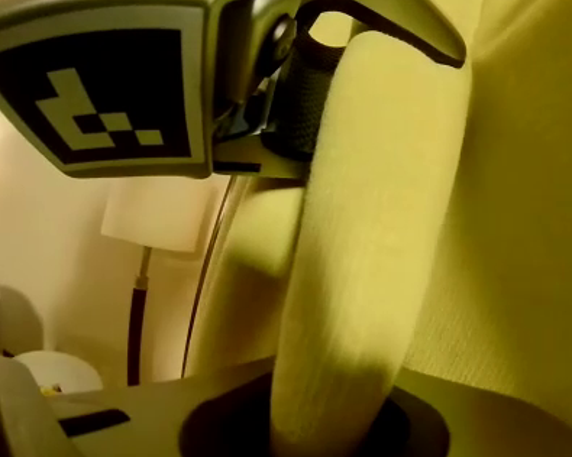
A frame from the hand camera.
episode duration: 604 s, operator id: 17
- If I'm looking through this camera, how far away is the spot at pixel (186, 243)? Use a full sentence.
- From where the picture was taken, the spot at pixel (186, 243) is about 0.94 m away.
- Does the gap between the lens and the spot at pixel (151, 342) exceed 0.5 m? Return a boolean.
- true
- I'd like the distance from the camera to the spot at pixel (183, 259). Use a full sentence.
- Relative to the camera, the spot at pixel (183, 259) sits at a depth of 1.00 m.
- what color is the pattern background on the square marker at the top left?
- black, with a pale border
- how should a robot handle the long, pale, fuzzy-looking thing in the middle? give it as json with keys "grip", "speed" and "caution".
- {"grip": "gentle but secure, around the sides", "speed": "slow", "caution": "don't squeeze hard or snag the soft-looking surface"}
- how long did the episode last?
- the episode lasted 604 s.
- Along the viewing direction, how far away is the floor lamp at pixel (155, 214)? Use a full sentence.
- The depth at the floor lamp at pixel (155, 214) is 0.84 m.
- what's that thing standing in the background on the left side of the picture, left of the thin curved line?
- it's a lamp with a pale shade on a pole that's dark lower down.
